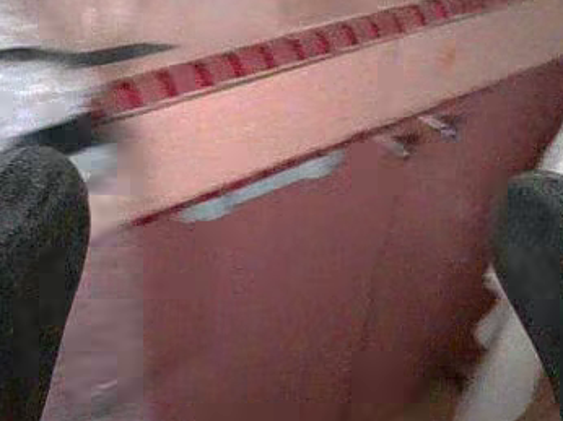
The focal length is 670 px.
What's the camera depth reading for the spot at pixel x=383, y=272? The depth is 70.7 centimeters.
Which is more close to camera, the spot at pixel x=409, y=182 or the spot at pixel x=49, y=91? It's the spot at pixel x=49, y=91.
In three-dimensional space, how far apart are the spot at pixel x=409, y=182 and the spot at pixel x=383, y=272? 12.6 centimeters or so.
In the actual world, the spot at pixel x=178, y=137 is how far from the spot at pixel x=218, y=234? I'd say 16.9 centimeters.
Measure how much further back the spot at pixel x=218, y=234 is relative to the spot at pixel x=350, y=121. It's 7.2 centimeters deeper.
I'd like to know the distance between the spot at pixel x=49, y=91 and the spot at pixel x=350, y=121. Around 19.1 centimeters.
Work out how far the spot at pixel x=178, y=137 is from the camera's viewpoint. Approximately 32.1 centimeters.
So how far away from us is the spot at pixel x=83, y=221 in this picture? I'd say 9.8 centimeters.
